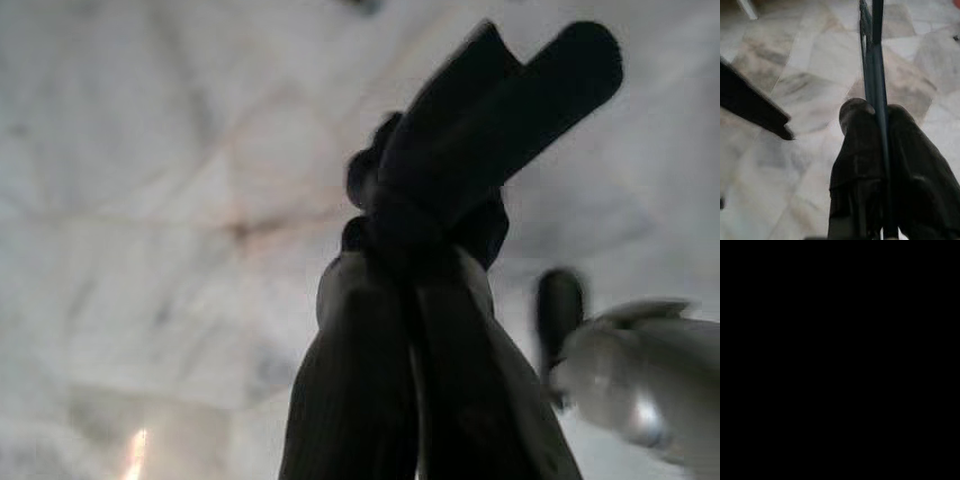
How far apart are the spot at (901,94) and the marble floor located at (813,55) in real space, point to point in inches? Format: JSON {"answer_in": 18.3}
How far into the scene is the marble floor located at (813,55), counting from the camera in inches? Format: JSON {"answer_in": 38.4}
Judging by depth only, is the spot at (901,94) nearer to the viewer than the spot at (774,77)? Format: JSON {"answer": true}
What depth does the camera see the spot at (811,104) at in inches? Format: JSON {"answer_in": 33.5}
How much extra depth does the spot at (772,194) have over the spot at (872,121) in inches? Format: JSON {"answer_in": 25.0}
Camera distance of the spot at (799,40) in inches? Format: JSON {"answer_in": 41.0}
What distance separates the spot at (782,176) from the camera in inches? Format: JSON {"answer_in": 28.9}
